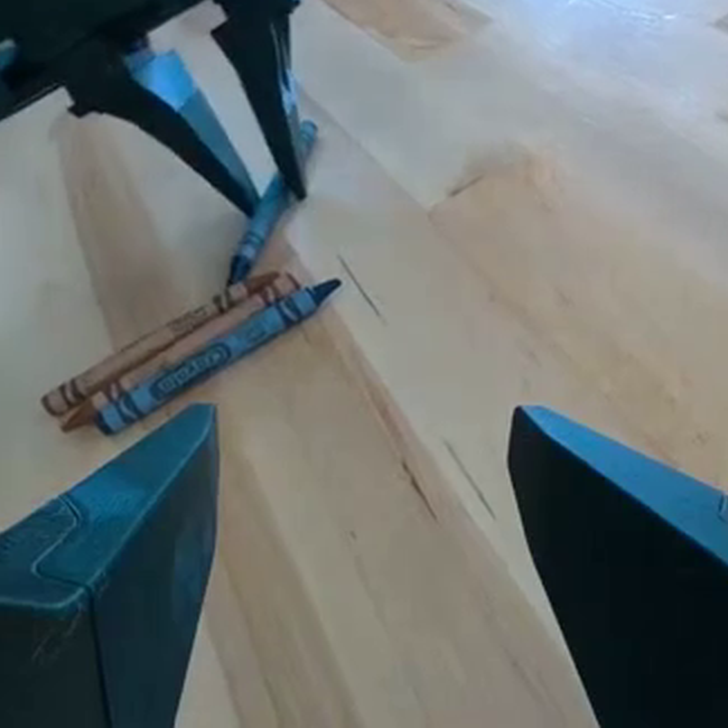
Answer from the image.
Prompt: To grab the brown crayon at (66, 395), do I steer left or right?
Response: left

Prompt: How far must you still advance to be level with the dark blue-green crayon at (175, 379)? Give it in centimetres. Round it.
Response: 12

Prompt: Would a 8.5 cm advance of the TCP along its approach vector fall short of the brown crayon at (66, 395)?
Response: yes

Prompt: Quick one: lateral offset from the jaws to the dark blue-green crayon at (175, 379)? Give it in centimetres. Round it. Count right as positive.
Response: -6

